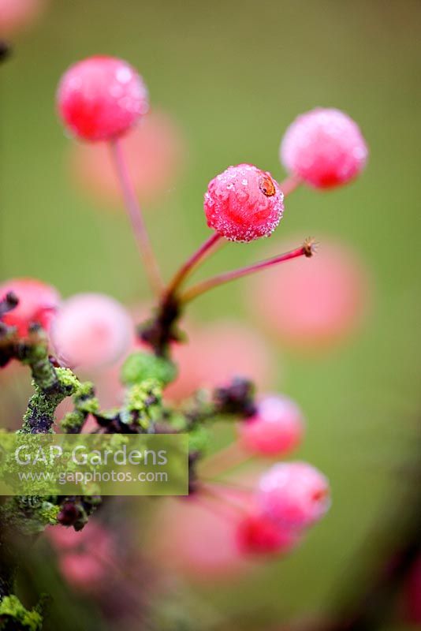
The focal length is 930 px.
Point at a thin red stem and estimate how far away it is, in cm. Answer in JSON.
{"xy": [136, 218], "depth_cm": 11.7}
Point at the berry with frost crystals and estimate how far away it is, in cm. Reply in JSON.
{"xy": [101, 98], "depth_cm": 11.4}
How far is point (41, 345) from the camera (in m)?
0.089
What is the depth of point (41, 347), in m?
0.089
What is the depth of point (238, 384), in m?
0.120
